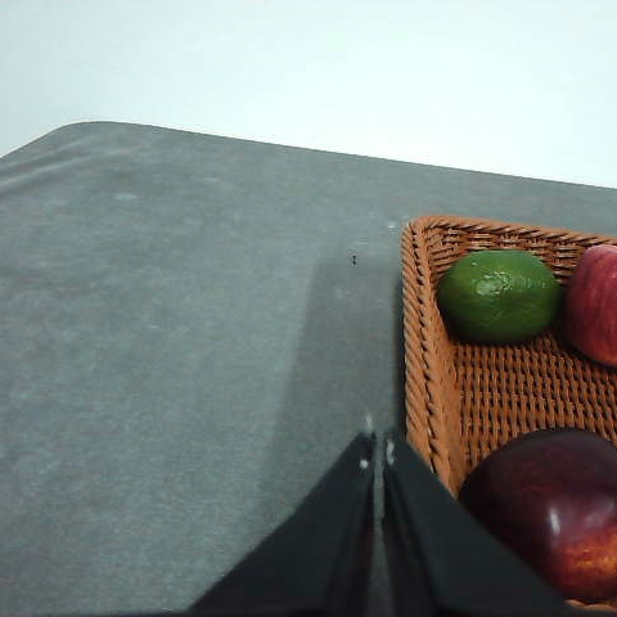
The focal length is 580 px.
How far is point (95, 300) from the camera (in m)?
0.375
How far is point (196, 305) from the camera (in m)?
0.387
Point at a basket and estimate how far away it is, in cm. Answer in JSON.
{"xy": [472, 395], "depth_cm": 32.4}
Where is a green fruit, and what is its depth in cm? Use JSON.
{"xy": [498, 296], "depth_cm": 34.1}
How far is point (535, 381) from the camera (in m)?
0.344
